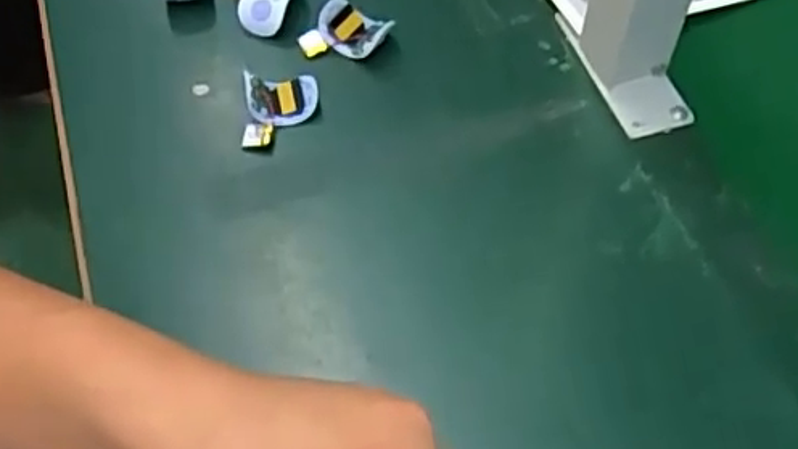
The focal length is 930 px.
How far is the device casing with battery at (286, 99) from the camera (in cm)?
52.8
